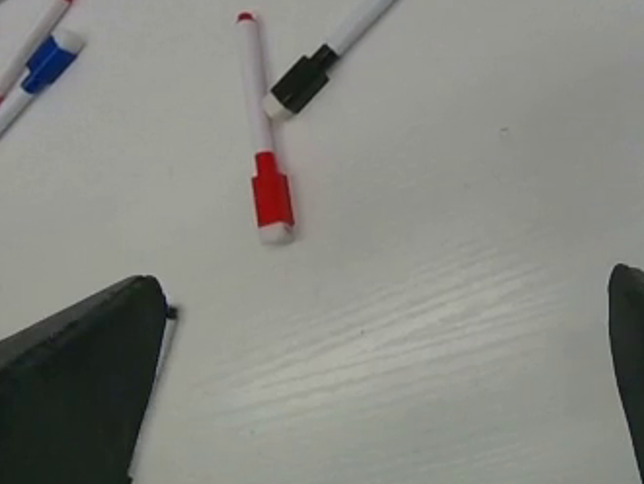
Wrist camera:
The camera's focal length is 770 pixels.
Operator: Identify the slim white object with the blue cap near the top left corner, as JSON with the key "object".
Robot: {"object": "marker"}
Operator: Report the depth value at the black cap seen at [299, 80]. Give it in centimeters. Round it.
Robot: 34
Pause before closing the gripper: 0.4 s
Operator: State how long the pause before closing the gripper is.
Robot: 0.4 s
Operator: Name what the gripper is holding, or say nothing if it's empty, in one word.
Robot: Nothing
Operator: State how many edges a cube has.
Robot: 12 edges
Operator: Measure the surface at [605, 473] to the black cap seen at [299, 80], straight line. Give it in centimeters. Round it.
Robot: 20
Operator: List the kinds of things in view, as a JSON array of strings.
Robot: ["markers", "white tabletop", "black gripper fingers"]
